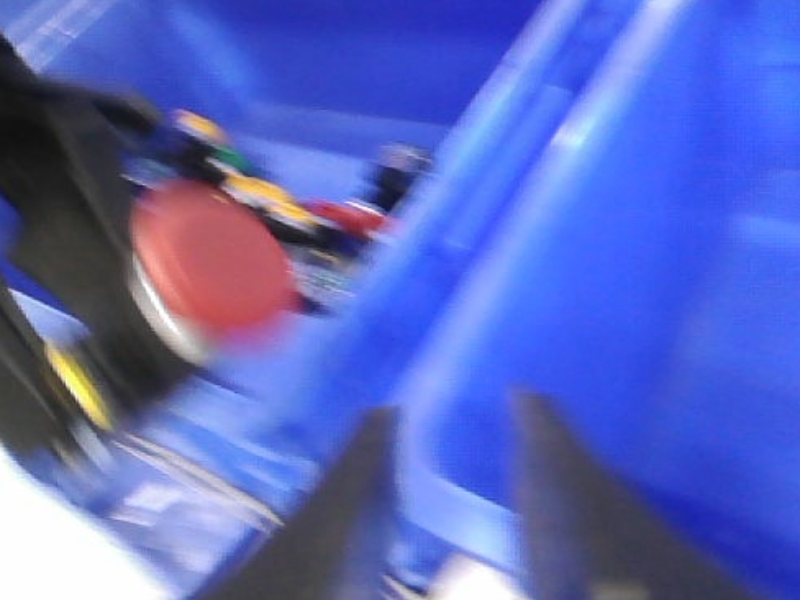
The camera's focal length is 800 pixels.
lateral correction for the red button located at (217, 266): left by 2.0 inches
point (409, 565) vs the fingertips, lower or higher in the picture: lower
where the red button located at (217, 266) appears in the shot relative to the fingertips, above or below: above
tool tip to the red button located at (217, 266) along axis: 2.7 inches
